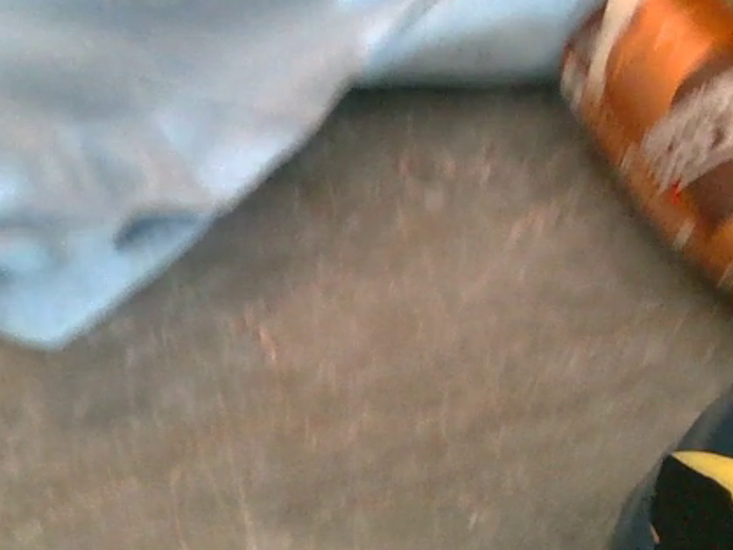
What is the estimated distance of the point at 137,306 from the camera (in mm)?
242

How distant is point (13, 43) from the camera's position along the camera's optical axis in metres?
0.192

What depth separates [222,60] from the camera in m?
0.233

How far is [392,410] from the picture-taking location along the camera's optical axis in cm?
21.8

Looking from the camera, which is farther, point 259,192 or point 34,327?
point 259,192

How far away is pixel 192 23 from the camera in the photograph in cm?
22.5

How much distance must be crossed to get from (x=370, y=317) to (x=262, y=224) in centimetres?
5.9

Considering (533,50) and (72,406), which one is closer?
(72,406)

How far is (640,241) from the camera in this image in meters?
0.254

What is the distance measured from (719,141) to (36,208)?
0.672 ft

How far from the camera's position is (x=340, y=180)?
27.6 centimetres

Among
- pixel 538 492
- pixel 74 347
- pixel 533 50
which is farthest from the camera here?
pixel 533 50

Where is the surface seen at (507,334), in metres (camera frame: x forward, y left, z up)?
(0.233, -0.045, -0.019)

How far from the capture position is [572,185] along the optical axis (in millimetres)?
271

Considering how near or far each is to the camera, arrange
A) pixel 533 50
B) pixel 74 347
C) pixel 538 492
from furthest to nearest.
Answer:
pixel 533 50
pixel 74 347
pixel 538 492

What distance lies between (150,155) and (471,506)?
0.144m

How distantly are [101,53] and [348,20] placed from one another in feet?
0.295

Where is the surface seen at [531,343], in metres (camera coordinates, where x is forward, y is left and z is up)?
(0.231, -0.053, -0.022)

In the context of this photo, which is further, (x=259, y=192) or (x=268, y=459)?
(x=259, y=192)

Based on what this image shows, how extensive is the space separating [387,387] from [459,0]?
0.143 m

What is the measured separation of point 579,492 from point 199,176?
14.7cm

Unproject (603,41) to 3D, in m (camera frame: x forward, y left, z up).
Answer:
(0.245, -0.082, 0.082)

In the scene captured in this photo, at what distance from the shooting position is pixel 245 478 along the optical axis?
205 mm
